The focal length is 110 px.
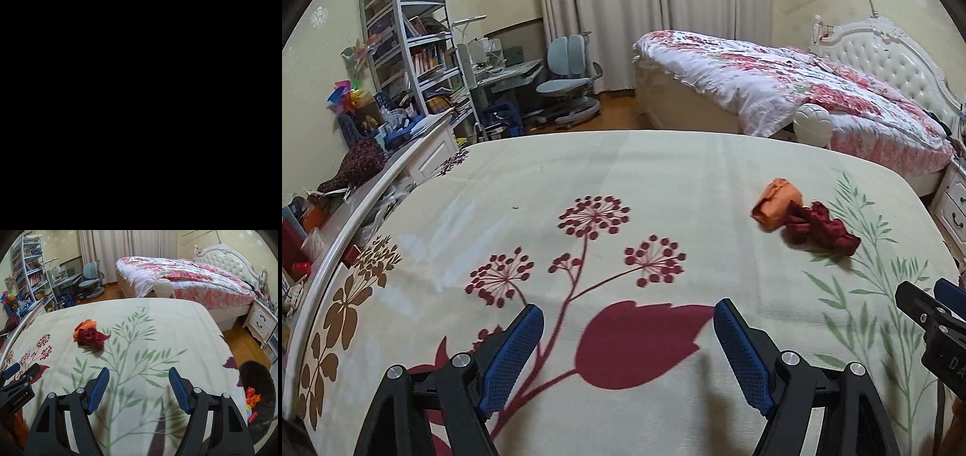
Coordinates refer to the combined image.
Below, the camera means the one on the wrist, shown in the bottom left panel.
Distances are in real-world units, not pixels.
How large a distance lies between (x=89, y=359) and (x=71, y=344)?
7.0cm

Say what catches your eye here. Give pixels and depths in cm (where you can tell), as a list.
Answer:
- black bin (257, 369)
- white nightstand (261, 320)
- orange wad (85, 326): 19.9 cm
- dark red wad (92, 338): 17.0 cm

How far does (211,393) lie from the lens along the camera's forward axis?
11.2cm

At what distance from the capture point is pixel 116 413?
4.16 inches

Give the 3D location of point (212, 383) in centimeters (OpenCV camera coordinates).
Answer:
(10.6, 6.0, 12.2)

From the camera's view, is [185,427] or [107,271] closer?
[185,427]

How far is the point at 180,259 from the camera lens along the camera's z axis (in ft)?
5.41

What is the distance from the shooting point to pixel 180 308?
0.840ft

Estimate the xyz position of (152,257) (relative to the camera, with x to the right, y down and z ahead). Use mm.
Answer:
(350, -2253, 2184)

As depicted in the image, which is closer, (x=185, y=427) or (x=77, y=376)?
(x=185, y=427)

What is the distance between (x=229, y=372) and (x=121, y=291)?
2.29 meters

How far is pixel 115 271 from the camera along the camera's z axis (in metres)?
2.25

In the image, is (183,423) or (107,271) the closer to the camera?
(183,423)

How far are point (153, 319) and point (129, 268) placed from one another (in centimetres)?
97.1

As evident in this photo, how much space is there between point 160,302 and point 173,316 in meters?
0.07

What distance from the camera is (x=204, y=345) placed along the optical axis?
17.0 centimetres

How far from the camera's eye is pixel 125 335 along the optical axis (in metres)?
0.20

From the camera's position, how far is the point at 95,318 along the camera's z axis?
245 millimetres
